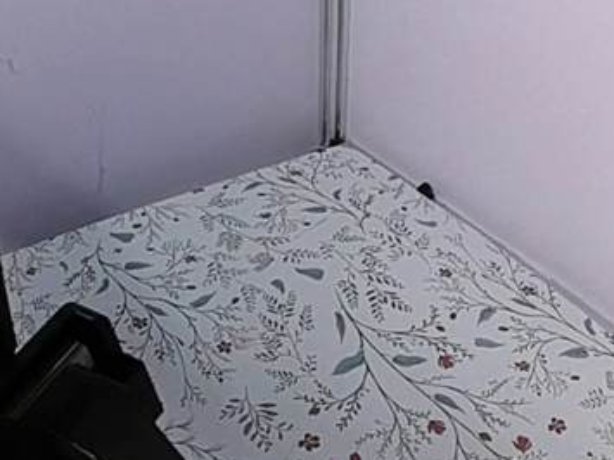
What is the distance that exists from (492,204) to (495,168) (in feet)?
0.15

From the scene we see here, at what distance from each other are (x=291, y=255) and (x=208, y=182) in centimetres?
25.4

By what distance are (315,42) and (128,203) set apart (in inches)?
13.76

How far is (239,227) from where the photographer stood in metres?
0.68

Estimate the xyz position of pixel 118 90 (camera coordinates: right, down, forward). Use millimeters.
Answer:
(-229, -173, 686)

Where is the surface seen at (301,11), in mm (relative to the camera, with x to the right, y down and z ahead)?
(-3, -303, 782)

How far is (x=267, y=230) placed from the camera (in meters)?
0.68

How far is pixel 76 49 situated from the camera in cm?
62.9

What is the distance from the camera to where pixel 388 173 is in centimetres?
79.1

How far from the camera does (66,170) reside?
27.40 inches

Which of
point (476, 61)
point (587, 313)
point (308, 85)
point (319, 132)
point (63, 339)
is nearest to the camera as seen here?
point (63, 339)

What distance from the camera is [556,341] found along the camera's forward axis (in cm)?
53.6

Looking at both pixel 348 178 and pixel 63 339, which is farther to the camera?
pixel 348 178

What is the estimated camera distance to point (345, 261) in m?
0.63

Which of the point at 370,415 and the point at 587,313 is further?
the point at 587,313

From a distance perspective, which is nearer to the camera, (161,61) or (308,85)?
(161,61)

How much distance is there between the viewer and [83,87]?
0.66 metres

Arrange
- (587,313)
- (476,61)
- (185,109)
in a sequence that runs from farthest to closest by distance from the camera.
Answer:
(185,109) > (476,61) > (587,313)

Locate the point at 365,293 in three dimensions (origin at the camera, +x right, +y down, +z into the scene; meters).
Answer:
(0.060, 0.063, 0.591)

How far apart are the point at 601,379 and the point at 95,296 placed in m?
0.51

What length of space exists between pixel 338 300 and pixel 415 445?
181mm

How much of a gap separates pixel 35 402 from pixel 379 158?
29.74 inches

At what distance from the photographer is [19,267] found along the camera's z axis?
61.3 centimetres
